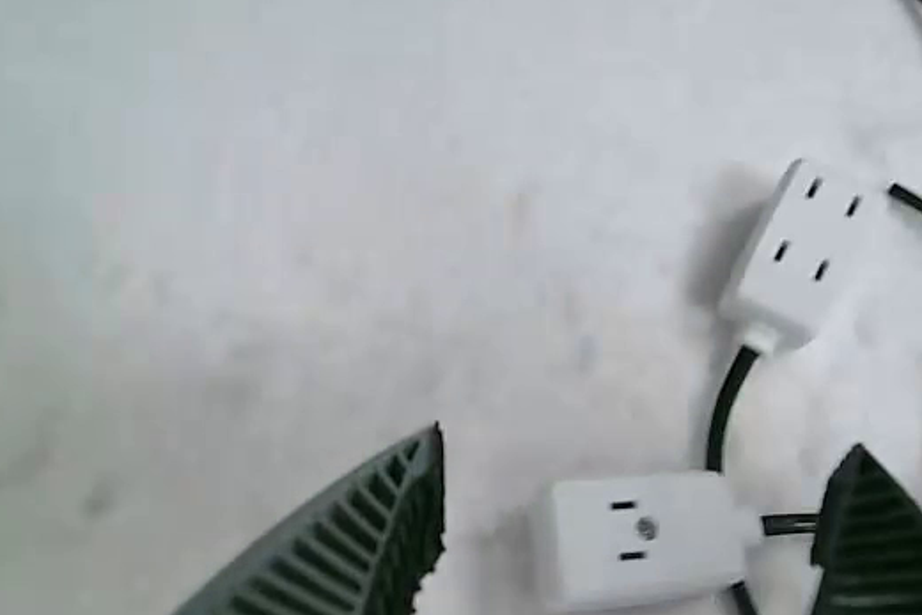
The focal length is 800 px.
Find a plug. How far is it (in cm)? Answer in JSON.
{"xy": [656, 537], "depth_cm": 17.9}
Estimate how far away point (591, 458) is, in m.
0.199
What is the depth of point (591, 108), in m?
0.225
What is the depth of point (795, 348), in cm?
20.9
